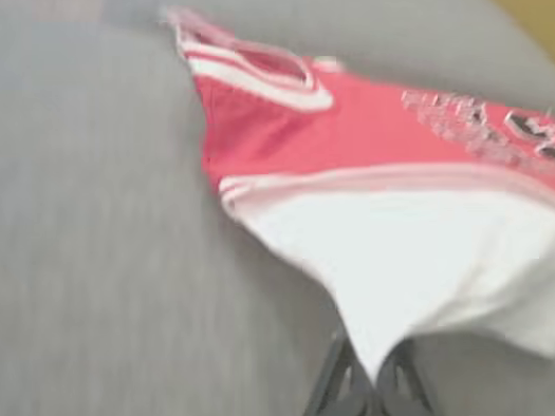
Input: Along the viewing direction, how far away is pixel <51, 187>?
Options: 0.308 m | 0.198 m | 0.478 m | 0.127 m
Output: 0.198 m
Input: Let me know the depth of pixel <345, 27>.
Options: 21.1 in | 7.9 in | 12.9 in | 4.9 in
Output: 21.1 in
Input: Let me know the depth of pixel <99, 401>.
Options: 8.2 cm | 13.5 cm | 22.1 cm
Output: 13.5 cm
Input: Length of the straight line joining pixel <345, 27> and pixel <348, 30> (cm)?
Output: 0.4 cm
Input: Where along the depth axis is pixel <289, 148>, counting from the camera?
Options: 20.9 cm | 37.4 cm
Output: 20.9 cm
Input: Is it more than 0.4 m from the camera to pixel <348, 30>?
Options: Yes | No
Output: Yes
